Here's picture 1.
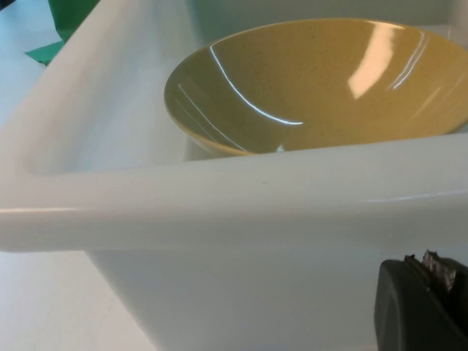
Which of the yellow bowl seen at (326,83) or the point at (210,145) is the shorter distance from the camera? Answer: The point at (210,145).
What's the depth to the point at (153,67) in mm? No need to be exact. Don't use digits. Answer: Three hundred twenty-eight millimetres.
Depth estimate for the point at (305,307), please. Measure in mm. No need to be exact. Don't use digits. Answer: One hundred eighty-nine millimetres.
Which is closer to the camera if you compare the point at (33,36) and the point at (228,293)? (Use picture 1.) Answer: The point at (228,293).
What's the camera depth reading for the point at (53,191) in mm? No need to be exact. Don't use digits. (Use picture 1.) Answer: One hundred thirty-seven millimetres.
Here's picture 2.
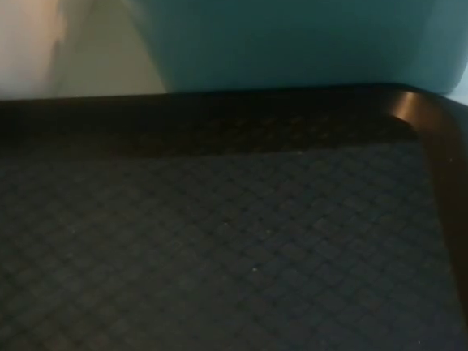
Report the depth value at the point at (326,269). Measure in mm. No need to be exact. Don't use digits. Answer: Three hundred five millimetres.
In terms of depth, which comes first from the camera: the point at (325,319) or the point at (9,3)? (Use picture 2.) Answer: The point at (325,319).
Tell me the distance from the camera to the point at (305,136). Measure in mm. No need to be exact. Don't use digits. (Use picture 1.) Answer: Three hundred eighty-one millimetres.
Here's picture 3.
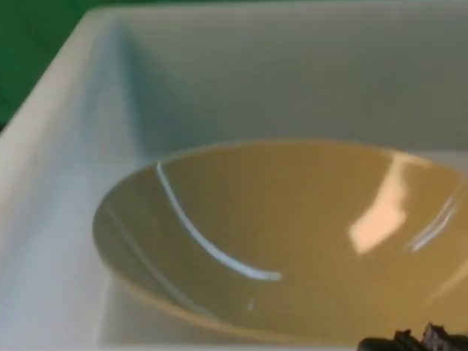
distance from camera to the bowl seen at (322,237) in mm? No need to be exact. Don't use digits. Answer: Four hundred thirty-one millimetres.
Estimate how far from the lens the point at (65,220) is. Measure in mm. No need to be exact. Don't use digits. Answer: Three hundred seventeen millimetres.
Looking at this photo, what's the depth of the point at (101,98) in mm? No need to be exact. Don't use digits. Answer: Four hundred sixty-seven millimetres.
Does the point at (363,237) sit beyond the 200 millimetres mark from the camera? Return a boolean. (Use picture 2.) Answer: True
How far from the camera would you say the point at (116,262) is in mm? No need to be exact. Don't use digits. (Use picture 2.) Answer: Three hundred twenty-eight millimetres.
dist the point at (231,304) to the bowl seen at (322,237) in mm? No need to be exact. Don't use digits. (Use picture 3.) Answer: Seventy-eight millimetres.
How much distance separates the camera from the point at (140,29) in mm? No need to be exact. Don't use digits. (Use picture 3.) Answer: Six hundred two millimetres.
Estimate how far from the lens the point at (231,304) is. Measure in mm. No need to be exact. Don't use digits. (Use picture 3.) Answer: Three hundred ninety millimetres.
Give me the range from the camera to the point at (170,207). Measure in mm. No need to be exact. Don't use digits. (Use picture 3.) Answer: Four hundred one millimetres.
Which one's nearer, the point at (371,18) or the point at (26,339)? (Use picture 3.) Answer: The point at (26,339).
